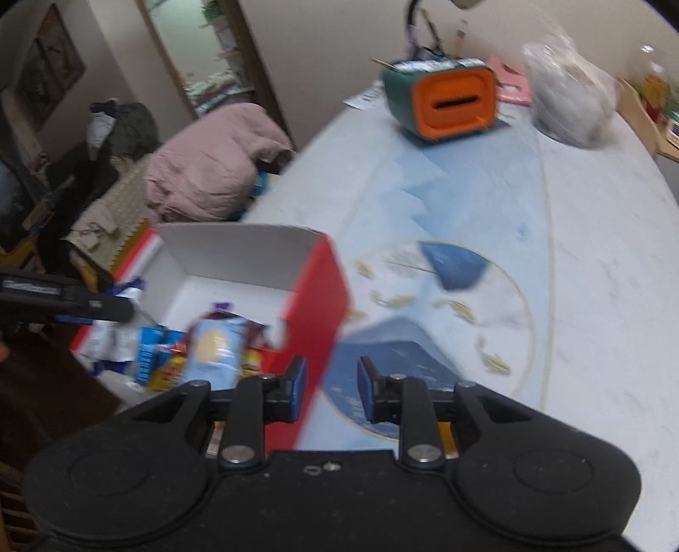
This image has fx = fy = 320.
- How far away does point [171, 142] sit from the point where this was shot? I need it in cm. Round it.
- 91cm
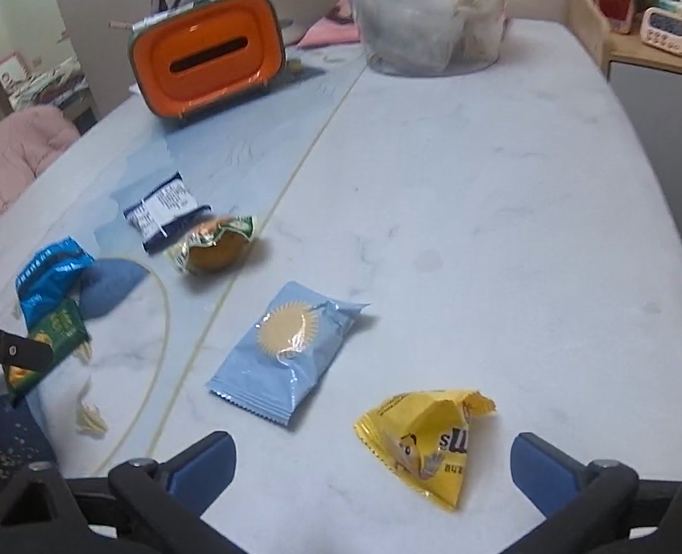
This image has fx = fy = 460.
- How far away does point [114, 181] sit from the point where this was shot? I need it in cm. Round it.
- 49cm
